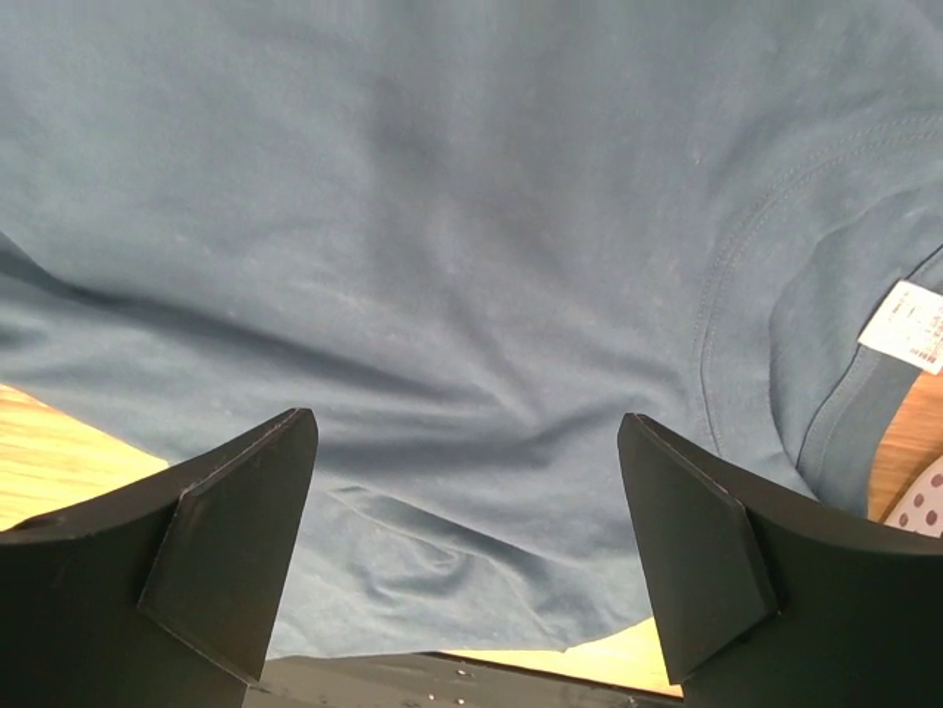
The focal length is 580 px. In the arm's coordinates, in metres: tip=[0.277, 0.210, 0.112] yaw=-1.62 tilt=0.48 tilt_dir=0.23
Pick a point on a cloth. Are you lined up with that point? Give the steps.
Cloth: pixel (482, 229)
Spot straight below the gripper: (501, 301)
Offset right in the picture ≈ -0.007 m
Offset up in the picture ≈ 0.030 m
Picture right, in the arm's axes = (cos(yaw), sin(yaw)) = (cos(-1.62), sin(-1.62)) = (-0.049, -0.999)
Picture up, in the arm's axes = (-sin(yaw), cos(yaw)) = (0.999, -0.049)
Move = offset right * picture right + offset up * picture up = -0.007 * (-0.049, -0.999) + 0.030 * (0.999, -0.049) = (0.030, 0.006) m
Goal = tip + move = (0.277, 0.210) + (0.030, 0.006) = (0.307, 0.216) m
Distance to move = sqrt(0.030^2 + 0.006^2) = 0.031 m
Lined up (within 0.02 m)? 0.031 >= 0.02, so no
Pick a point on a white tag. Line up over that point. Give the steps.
White tag: pixel (905, 328)
Spot straight below the gripper: (501, 301)
Offset right in the picture ≈ 0.157 m
Offset up in the picture ≈ -0.001 m
Picture right, in the arm's axes = (cos(yaw), sin(yaw)) = (cos(-1.62), sin(-1.62)) = (-0.049, -0.999)
Picture up, in the arm's axes = (-sin(yaw), cos(yaw)) = (0.999, -0.049)
Move = offset right * picture right + offset up * picture up = 0.157 * (-0.049, -0.999) + (-0.001) * (0.999, -0.049) = (-0.009, -0.157) m
Goal = tip + move = (0.277, 0.210) + (-0.009, -0.157) = (0.268, 0.053) m
Distance to move = sqrt((-0.009)^2 + (-0.157)^2) = 0.157 m
Lined up before moving (within 0.02 m)? 0.157 >= 0.02, so no
